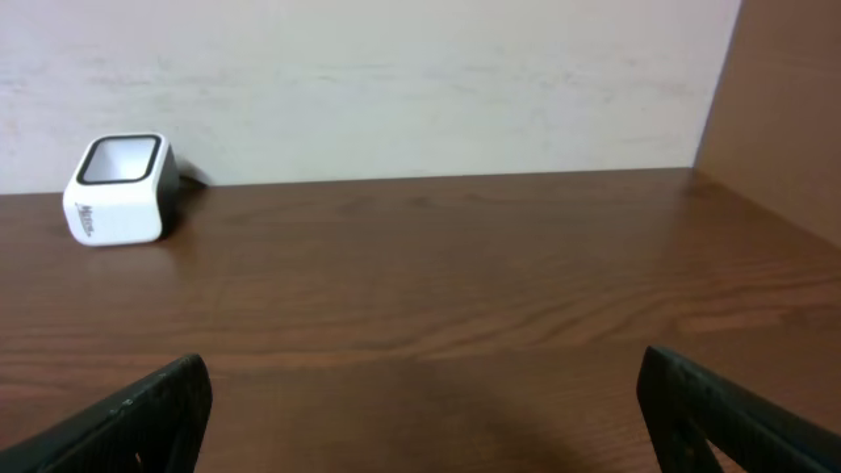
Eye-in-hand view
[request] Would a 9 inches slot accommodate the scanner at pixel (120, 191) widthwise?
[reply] yes
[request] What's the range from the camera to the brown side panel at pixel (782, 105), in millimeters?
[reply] Close to 508 millimeters.
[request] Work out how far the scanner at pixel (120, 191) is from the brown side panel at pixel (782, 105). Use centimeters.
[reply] Close to 74.6 centimeters.
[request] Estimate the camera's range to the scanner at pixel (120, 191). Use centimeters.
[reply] 41.5 centimeters from the camera.
